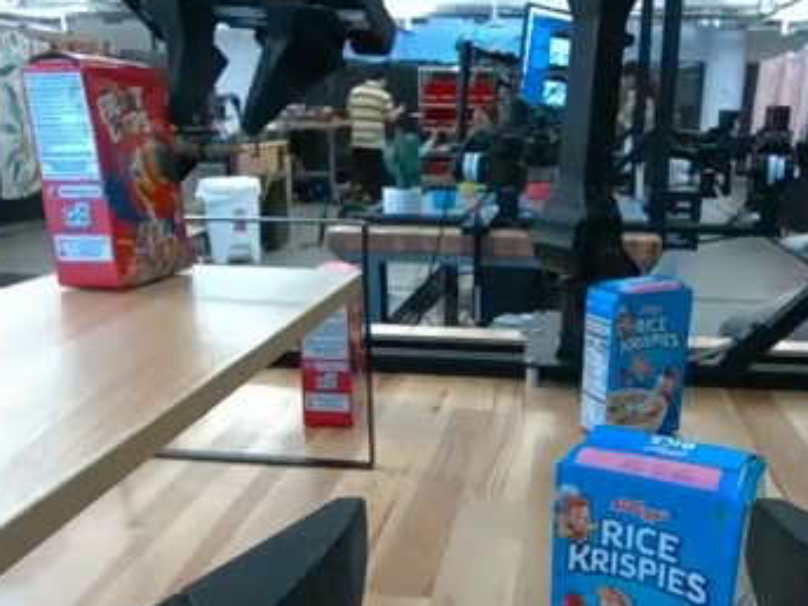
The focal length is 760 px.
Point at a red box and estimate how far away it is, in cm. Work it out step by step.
Location: (104, 137)
Edge pixels: (91, 58), (129, 285)
Size in pixels = sqrt((129 - 91)^2 + (285 - 58)^2) = 230 px
Real size ≈ 12.3 cm
Distance from the camera = focal length * real size / size in pixels = 760 * 12.3 / 230 = 40.6 cm
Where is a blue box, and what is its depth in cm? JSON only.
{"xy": [651, 595], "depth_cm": 29.4}
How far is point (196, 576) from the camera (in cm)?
43.5
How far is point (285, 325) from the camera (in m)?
0.39
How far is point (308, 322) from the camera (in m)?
0.42
